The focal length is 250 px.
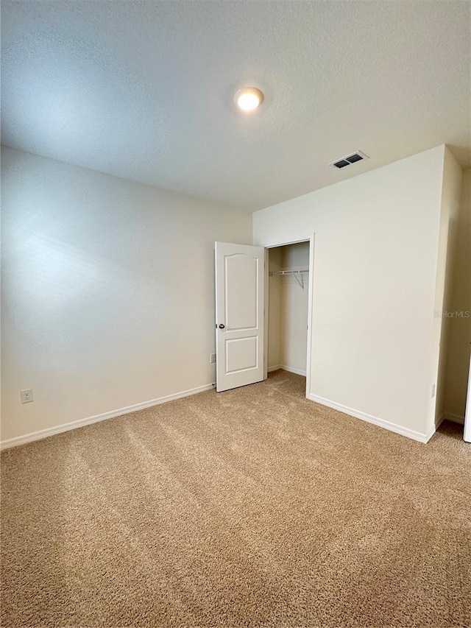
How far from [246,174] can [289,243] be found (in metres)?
1.14

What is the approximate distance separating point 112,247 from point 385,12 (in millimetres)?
2639

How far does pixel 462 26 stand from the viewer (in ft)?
3.92

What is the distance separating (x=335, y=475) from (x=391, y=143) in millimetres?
2683

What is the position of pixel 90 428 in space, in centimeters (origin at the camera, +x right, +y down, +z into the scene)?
(-150, 118, 263)

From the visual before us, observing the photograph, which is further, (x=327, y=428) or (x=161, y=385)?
(x=161, y=385)

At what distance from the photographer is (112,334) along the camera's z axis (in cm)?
280

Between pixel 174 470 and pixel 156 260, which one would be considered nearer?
pixel 174 470

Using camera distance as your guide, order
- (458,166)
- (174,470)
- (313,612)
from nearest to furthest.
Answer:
(313,612)
(174,470)
(458,166)

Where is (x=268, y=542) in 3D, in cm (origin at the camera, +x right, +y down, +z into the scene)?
(18, 127, 142)

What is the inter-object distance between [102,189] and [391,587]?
3.65 metres

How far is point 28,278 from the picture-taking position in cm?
230

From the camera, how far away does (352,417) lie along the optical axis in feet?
9.17

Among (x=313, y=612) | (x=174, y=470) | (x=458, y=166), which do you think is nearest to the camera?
(x=313, y=612)

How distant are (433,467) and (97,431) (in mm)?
3007

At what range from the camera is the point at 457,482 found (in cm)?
185

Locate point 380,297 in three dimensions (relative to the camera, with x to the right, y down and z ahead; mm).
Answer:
(1462, -164, 2572)

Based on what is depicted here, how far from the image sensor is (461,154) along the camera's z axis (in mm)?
2264

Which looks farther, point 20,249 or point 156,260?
point 156,260

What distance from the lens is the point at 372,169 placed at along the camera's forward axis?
2549 millimetres

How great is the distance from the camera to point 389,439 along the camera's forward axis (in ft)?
7.79

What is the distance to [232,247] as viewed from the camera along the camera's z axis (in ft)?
11.5

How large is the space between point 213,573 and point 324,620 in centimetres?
52
